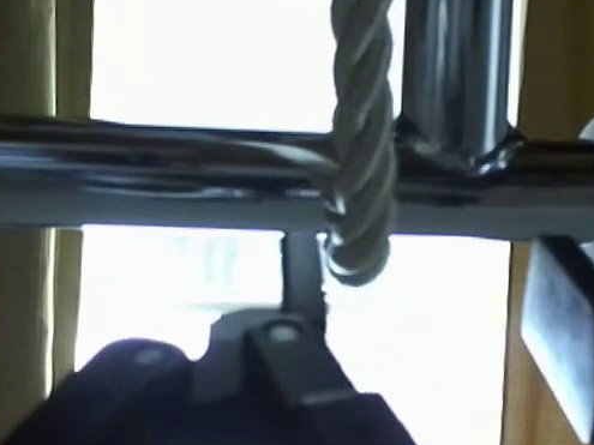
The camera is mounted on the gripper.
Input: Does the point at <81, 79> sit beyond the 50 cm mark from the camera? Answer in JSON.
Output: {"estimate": true}
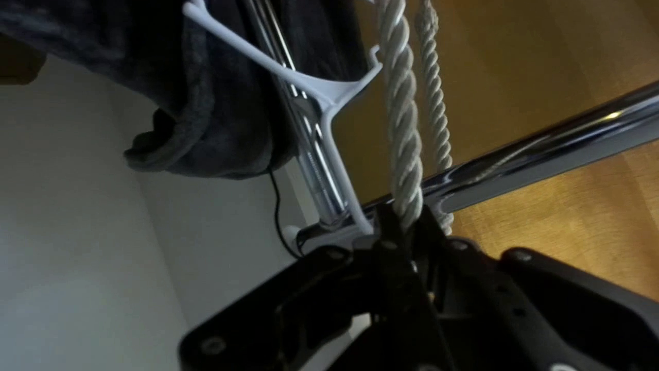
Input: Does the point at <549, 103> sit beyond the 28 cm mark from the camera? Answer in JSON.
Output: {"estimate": true}
